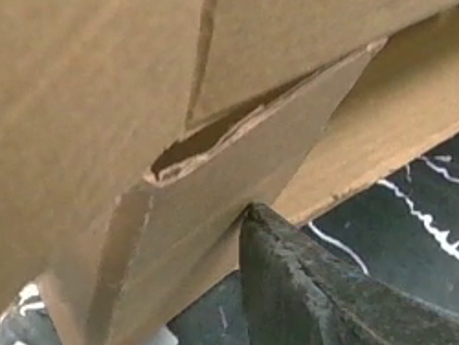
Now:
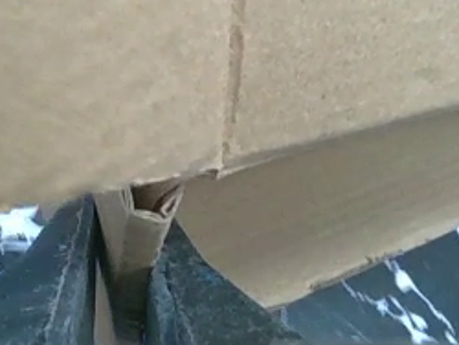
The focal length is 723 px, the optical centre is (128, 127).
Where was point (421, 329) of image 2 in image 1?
out of view
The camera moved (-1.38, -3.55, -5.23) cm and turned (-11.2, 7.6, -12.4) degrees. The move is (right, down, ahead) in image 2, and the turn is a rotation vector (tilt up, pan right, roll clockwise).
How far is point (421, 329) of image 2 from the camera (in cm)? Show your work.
Same point in image 1: out of view, so can't triangulate
Depth by eye ≈ 26.3 cm
